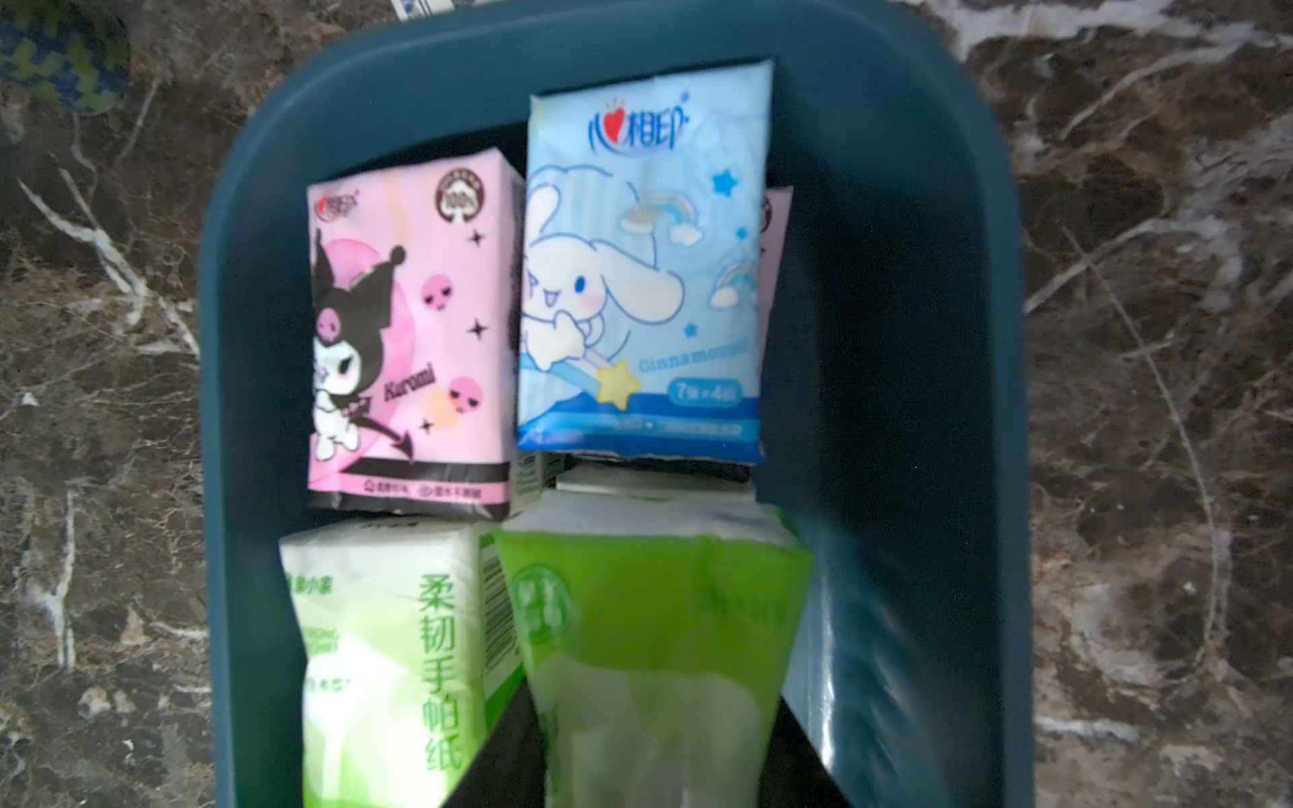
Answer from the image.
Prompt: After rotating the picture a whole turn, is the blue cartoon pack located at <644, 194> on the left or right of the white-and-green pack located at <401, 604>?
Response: right

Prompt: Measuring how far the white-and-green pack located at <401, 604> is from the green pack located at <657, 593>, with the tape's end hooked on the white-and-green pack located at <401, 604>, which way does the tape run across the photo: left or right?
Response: right

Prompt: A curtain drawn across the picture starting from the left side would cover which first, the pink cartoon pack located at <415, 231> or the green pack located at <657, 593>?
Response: the pink cartoon pack

